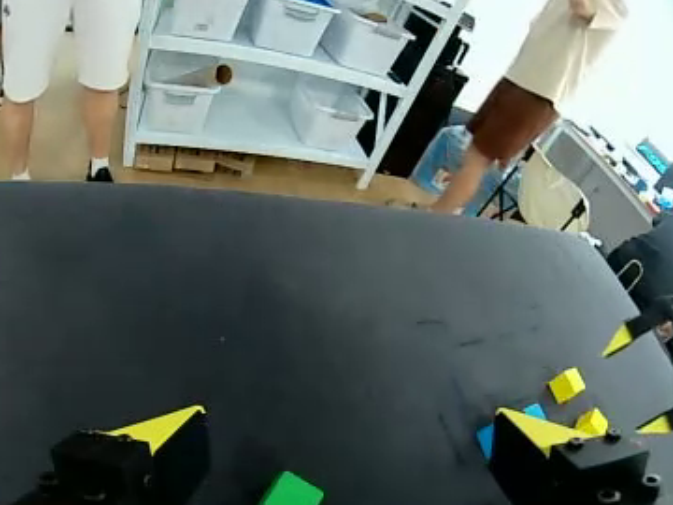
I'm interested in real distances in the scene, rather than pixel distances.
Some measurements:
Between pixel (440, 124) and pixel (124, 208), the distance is 1.93m.
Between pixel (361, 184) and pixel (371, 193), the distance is 0.07m.
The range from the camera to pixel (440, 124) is 2.00m.
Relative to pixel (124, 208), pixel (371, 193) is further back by 1.63m.
